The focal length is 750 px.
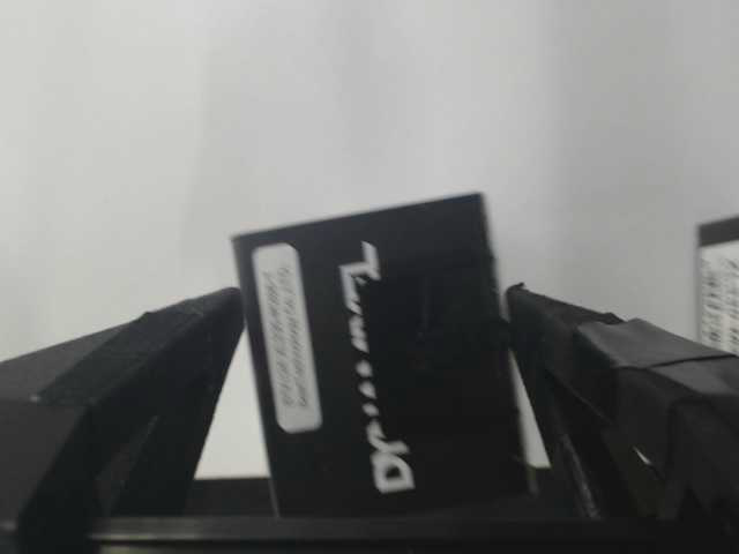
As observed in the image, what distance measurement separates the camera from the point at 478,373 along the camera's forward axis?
146 mm

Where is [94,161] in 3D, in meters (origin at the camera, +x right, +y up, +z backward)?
(-0.077, 0.036, -0.209)

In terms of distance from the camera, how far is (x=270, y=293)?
14.8 cm

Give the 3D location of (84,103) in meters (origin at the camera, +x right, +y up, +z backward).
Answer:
(-0.080, 0.052, -0.209)

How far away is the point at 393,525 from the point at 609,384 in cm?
4.4

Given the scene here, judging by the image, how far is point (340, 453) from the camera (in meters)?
0.148

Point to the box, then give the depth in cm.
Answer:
(381,359), 14.7 cm

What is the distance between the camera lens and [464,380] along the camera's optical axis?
0.146m

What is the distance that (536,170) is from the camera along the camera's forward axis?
7.97 inches

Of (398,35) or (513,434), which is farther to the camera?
(398,35)

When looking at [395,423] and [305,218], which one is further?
[305,218]

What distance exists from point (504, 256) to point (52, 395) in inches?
5.48

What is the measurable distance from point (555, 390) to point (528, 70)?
10.1 cm

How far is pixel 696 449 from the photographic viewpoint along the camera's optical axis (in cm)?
8.1

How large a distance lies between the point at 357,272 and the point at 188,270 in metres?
0.078

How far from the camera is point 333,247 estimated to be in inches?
5.78

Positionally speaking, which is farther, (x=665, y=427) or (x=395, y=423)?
(x=395, y=423)

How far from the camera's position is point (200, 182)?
207 mm
